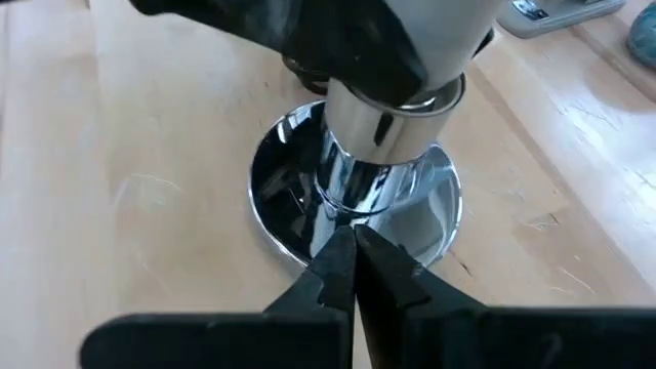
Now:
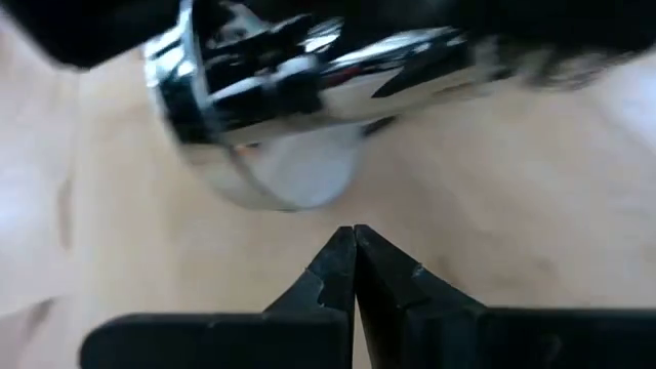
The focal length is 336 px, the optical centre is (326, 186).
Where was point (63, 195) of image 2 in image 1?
out of view
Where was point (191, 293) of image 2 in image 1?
[121, 238]
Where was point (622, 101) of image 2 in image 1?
[512, 109]
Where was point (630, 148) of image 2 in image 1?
[510, 147]
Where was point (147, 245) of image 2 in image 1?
[79, 192]
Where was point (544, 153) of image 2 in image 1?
[445, 144]
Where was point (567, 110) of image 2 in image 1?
[470, 110]
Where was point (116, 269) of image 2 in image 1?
[45, 211]
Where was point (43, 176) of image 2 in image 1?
out of view
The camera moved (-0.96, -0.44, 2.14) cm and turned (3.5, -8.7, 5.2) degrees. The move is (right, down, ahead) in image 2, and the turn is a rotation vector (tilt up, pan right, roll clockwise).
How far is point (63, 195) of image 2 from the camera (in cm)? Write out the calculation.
Same point in image 1: out of view, so can't triangulate
Depth ≈ 16.9 cm
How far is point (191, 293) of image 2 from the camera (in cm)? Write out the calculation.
Same point in image 1: (121, 238)
Lens distortion: small
Without the rotation = (121, 238) rotated by (-3.5, 8.7, -5.2) degrees = (189, 270)
Disparity in y = 270 − 293 = -23 px
Pixels from centre = 270 − 186 = 84 px
Depth = (focal length × move down − pixels from centre × move ahead) / disparity = (336 × (-0.44) − 84 × 2.14) / (-23) = (-147.84 − 179.76) / (-23) = -327.6 / (-23) = 14.2 cm
